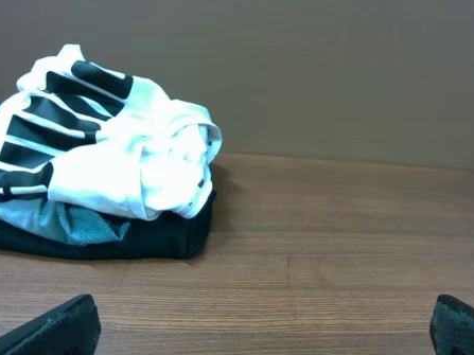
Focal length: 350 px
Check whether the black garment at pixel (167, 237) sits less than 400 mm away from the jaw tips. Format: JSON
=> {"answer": true}
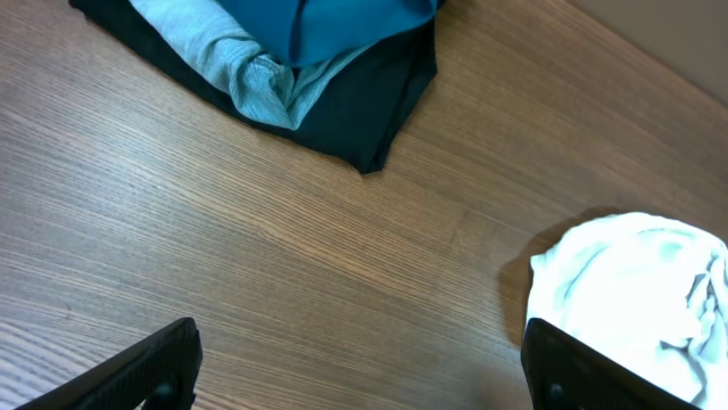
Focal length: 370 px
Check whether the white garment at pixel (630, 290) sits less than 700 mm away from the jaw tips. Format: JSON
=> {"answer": true}
